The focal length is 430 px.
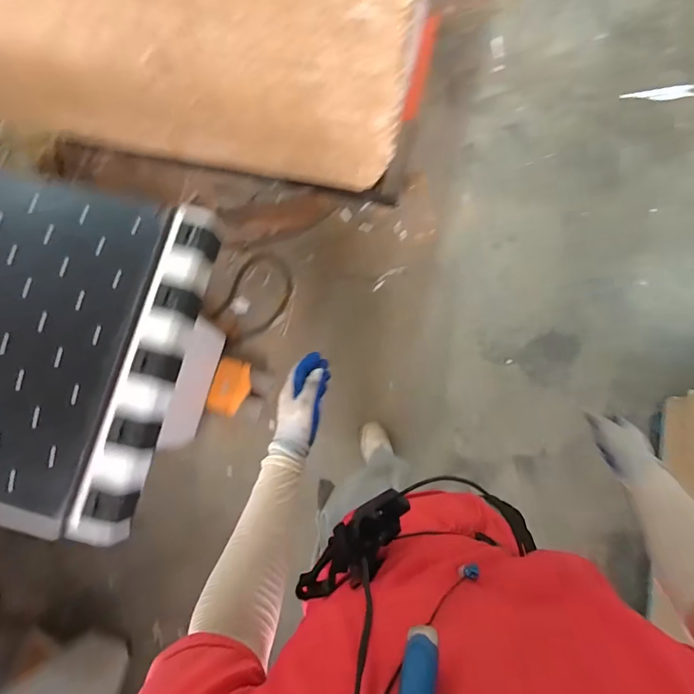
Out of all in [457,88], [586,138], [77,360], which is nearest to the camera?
[77,360]

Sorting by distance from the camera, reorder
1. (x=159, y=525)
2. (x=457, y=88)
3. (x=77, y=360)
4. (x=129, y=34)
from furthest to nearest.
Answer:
(x=457, y=88) > (x=159, y=525) > (x=129, y=34) > (x=77, y=360)

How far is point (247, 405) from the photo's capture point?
162.8 centimetres

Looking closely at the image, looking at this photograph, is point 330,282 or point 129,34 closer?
point 129,34

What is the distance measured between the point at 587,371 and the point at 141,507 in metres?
1.719

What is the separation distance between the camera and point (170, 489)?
1554 millimetres

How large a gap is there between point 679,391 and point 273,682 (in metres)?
1.848

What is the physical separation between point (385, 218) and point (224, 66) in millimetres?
949

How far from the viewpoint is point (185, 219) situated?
737mm

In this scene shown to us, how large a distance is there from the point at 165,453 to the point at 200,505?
0.240 metres

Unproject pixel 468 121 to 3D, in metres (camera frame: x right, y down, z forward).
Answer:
(0.547, -1.016, 1.931)

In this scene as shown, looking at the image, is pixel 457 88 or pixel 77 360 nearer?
pixel 77 360

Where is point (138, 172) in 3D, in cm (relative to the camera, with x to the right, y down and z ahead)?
(-86.9, -72.5, 178.0)

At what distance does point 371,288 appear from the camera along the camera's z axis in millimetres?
1762

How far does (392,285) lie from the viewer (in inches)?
67.97

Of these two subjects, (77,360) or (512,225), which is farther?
(512,225)

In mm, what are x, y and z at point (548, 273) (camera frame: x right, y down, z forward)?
(776, -283, 1650)

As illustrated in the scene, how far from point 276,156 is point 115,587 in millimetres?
1672

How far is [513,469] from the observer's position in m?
1.571

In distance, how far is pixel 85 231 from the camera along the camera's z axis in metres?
0.745

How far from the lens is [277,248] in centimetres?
178.1

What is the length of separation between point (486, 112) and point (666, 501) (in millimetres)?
1842

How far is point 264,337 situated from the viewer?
1728mm
